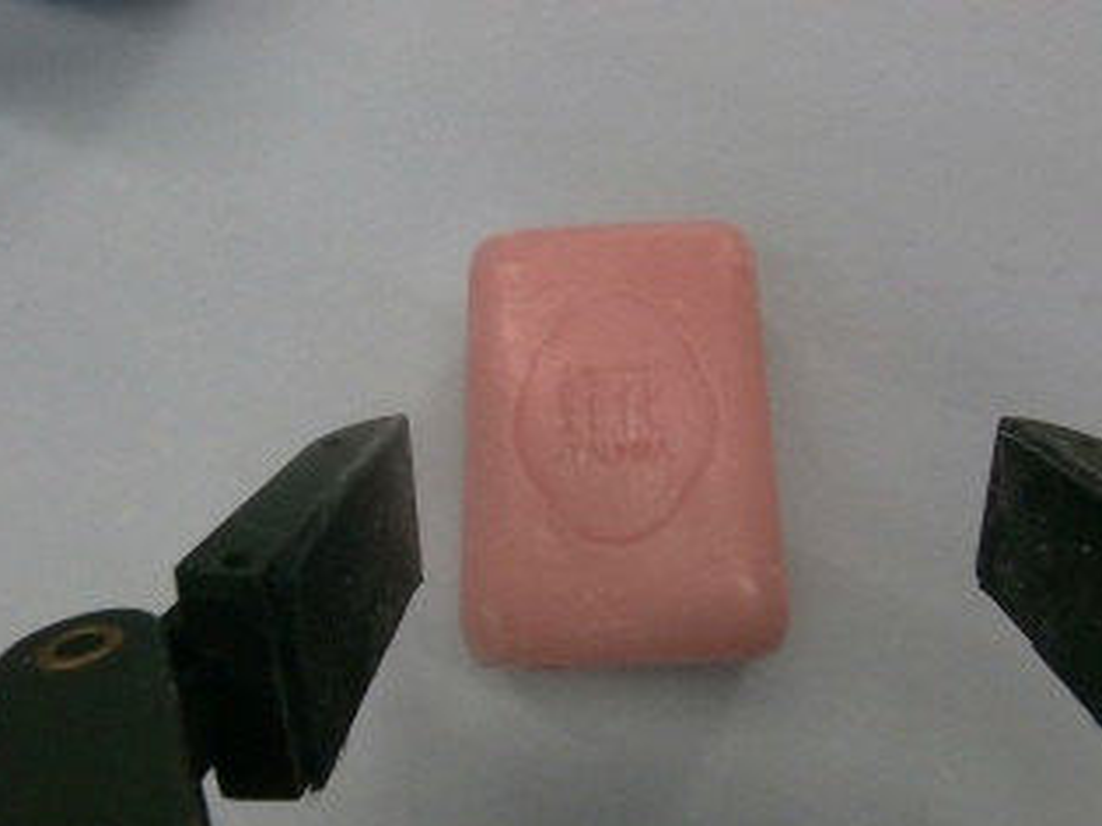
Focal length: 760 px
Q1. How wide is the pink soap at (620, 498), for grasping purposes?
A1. 4.9 cm

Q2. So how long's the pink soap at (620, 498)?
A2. 7.3 cm

